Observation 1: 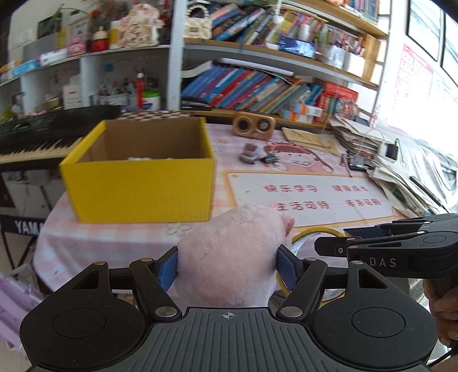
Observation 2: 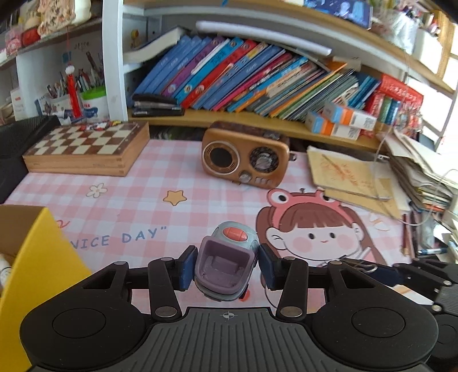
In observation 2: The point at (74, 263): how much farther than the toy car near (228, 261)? 2.9 cm
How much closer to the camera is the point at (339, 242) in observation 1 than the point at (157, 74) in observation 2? 26.5 cm
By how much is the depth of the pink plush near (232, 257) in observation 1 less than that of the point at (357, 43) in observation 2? 25.2 cm
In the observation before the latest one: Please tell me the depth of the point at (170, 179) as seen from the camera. 29.6 cm
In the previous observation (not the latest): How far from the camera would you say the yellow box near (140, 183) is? 28.9 cm
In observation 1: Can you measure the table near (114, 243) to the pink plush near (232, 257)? 26.1 cm
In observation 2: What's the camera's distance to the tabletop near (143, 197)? 31.4 cm
